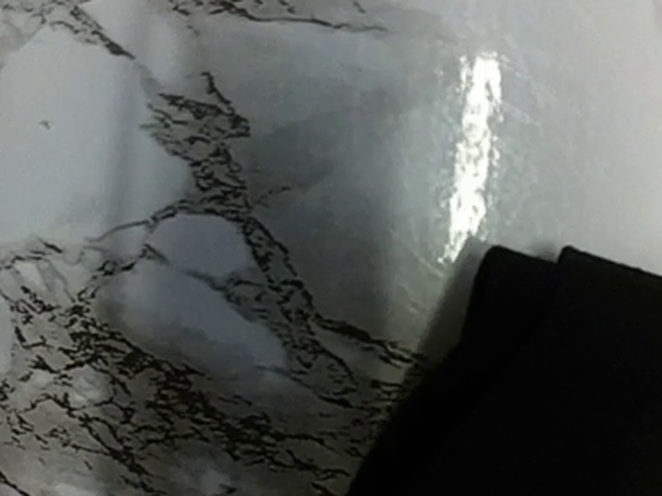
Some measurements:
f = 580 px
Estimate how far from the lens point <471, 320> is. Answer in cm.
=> 9.2 cm.
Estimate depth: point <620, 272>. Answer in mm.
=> 88 mm.
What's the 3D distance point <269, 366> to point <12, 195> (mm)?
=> 57 mm.
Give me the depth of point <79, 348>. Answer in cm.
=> 9.8 cm.
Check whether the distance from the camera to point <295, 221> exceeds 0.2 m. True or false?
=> False.
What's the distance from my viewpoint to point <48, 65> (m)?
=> 0.095 m.
